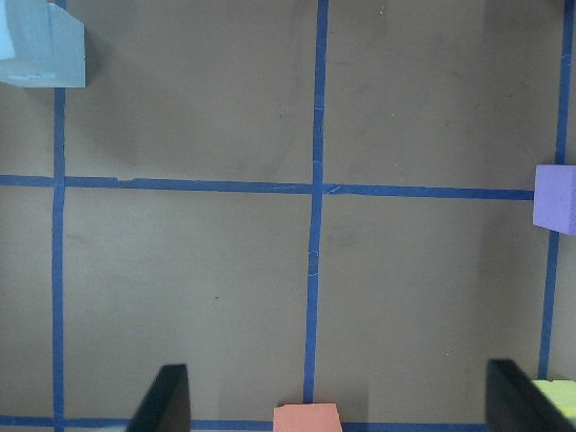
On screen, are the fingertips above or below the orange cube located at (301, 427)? above
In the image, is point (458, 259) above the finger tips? yes
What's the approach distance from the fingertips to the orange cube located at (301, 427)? 10 inches
